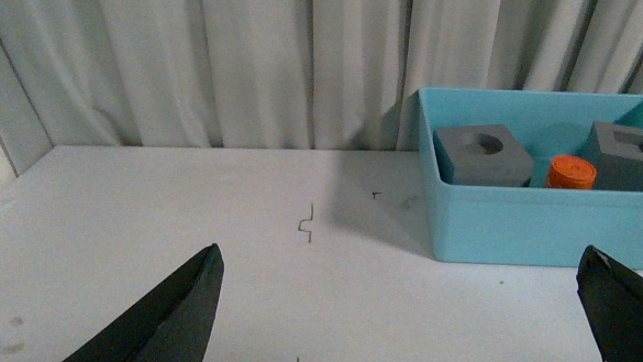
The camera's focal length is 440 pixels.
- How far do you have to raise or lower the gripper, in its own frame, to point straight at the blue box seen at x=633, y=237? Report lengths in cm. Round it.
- It's 21 centimeters down.
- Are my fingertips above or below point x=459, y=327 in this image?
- In the image, the fingertips are above point x=459, y=327.
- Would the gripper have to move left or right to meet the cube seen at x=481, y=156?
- I'm going with right.
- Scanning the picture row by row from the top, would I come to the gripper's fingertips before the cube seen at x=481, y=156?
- No.
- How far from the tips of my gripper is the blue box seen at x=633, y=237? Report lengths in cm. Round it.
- About 43 centimeters.
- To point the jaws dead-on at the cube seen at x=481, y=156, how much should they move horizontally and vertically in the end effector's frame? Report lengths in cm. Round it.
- Shift 14 centimeters right and 17 centimeters down.
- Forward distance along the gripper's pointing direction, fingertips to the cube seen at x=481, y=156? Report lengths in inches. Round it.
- Roughly 14 inches ahead of the tips.
